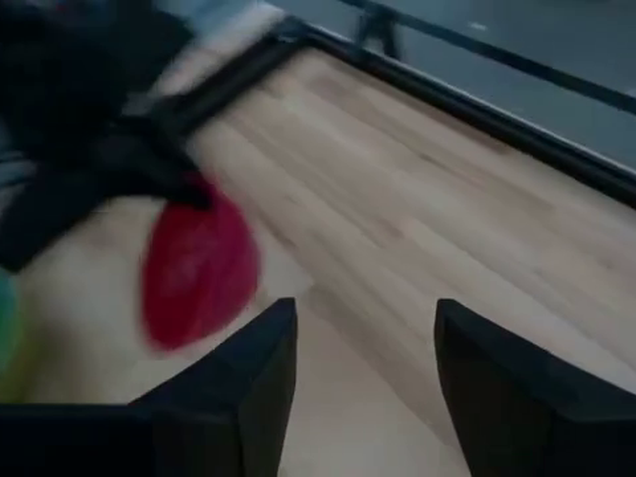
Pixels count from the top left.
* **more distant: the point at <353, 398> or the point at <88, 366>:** the point at <88, 366>
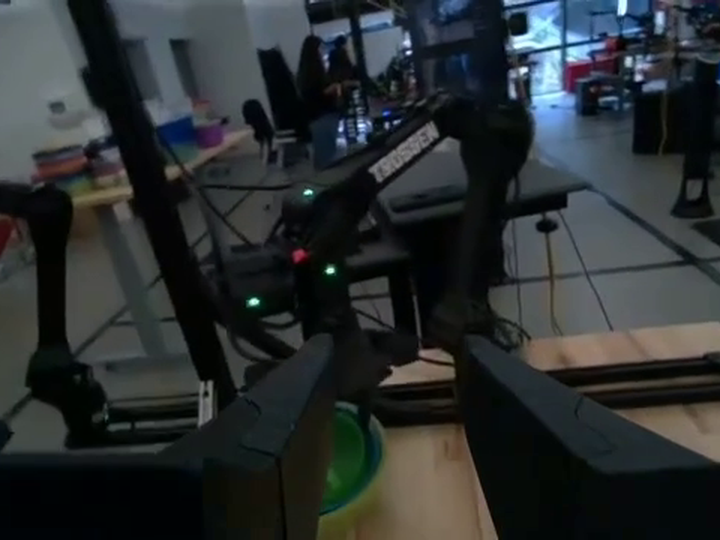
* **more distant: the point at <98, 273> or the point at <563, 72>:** the point at <563, 72>
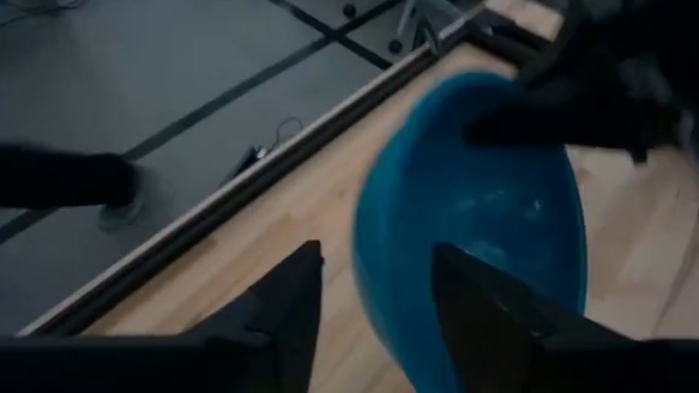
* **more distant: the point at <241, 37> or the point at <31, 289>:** the point at <241, 37>
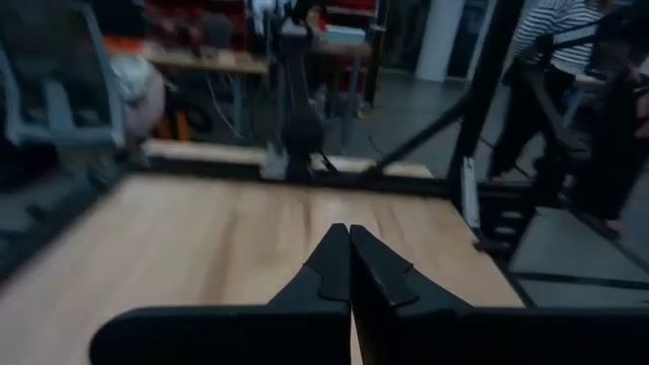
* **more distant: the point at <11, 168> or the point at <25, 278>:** the point at <11, 168>
